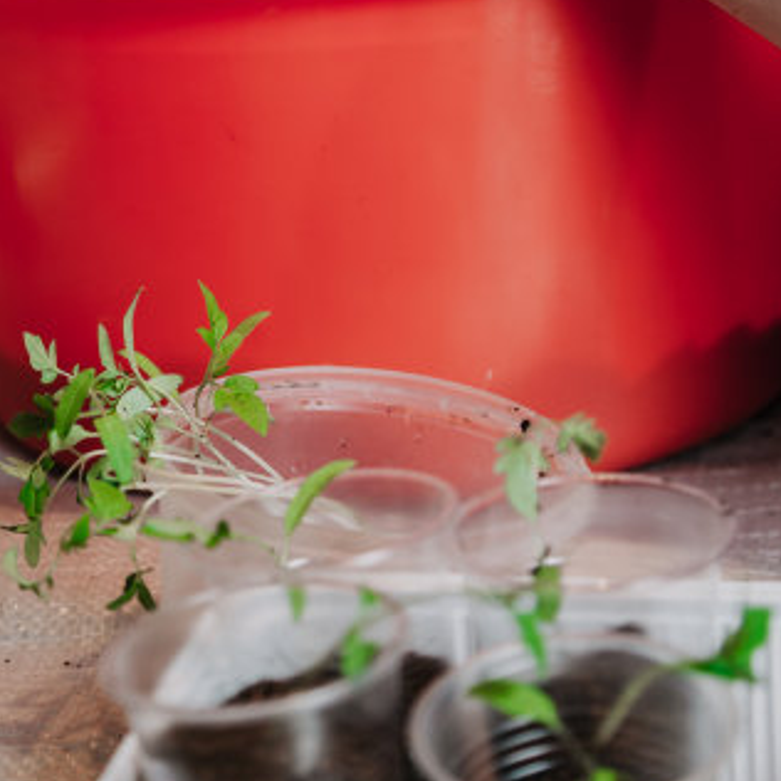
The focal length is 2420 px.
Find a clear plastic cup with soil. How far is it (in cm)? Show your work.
Pixel: (591, 740)
Edges: (411, 750), (730, 745)
Size in pixels = √((730 − 411)² + (750 − 745)²) = 319 px
Physical size ≈ 7.2 cm
Depth = focal length × physical size / size in pixels = 2420 × 7.2 / 319 = 54.6 cm
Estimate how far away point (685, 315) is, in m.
0.796
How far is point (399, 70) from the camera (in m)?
0.721
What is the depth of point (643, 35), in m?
0.743
